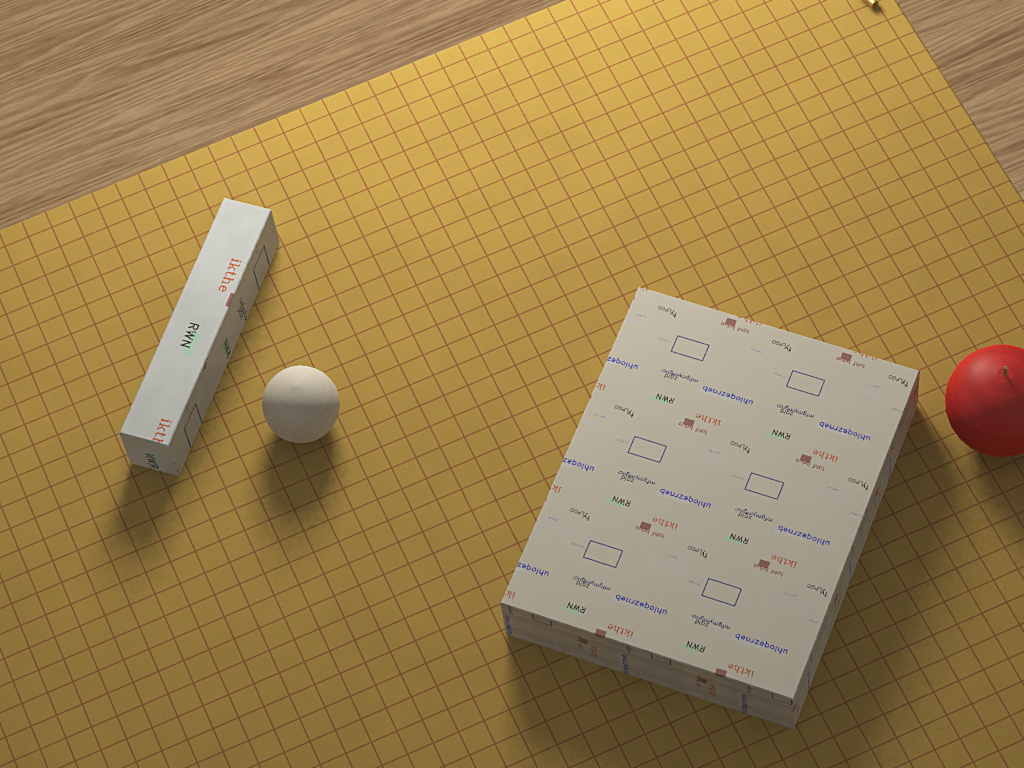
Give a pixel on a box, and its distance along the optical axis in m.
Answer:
(712, 506), 2.148 m

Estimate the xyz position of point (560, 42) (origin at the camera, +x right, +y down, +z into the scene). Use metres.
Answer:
(0.036, -0.257, 2.405)

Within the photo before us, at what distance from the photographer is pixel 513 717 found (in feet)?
7.010

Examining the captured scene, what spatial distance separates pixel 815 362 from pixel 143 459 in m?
0.473

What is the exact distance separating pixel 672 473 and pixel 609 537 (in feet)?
0.209

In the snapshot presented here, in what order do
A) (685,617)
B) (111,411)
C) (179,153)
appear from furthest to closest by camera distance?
(179,153)
(111,411)
(685,617)

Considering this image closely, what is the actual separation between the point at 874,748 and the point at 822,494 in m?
0.173

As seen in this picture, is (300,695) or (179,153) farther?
(179,153)

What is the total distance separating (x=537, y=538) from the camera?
84.48 inches

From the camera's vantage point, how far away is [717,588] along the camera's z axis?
2117 mm

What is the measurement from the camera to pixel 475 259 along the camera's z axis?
231.6cm

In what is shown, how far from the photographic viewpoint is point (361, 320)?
2298 mm

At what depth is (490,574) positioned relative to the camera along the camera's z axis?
219.0 centimetres

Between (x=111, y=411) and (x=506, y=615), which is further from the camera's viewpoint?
(x=111, y=411)

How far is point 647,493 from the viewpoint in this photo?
7.074ft

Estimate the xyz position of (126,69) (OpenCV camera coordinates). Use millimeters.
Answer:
(-392, -320, 3259)

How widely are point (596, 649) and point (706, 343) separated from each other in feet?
0.766

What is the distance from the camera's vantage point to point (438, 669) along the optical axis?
2.158 m
